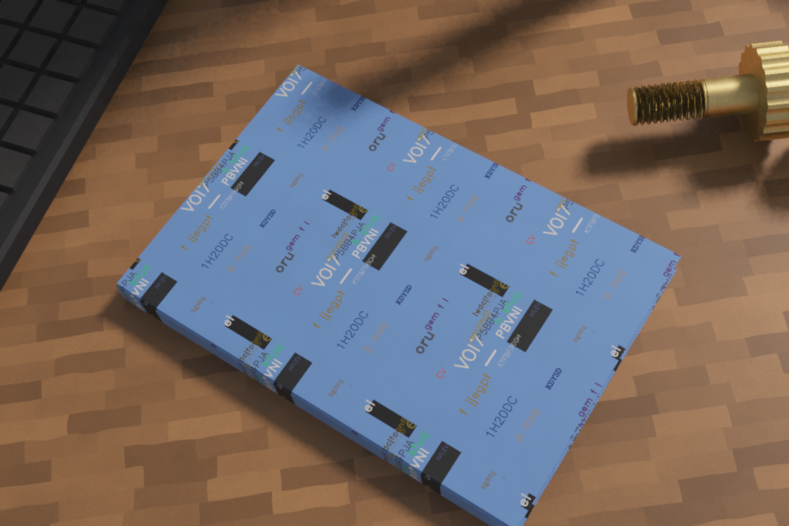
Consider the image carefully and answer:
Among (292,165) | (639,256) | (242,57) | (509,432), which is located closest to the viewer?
(509,432)

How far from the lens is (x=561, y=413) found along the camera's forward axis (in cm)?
38.5

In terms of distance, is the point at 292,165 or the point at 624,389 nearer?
the point at 624,389

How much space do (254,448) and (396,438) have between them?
54mm

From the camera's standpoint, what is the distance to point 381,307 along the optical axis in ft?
1.343

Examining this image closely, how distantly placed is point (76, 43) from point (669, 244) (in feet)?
0.865

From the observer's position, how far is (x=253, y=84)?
0.477 m

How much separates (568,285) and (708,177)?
0.080m

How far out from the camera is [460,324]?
40.4 cm

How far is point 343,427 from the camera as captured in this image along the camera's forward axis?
390 millimetres

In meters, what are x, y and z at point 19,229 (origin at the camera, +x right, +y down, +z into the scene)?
(-0.150, -0.013, 0.437)

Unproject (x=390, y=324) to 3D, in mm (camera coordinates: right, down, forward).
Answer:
(-1, 23, 406)

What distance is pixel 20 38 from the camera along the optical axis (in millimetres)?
480

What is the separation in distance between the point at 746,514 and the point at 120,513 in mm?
220

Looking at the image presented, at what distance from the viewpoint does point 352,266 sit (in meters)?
0.418

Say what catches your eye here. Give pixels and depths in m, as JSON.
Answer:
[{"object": "book", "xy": [404, 292], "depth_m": 0.412}]

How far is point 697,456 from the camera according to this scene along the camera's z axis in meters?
0.386

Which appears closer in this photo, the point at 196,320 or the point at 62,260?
the point at 196,320
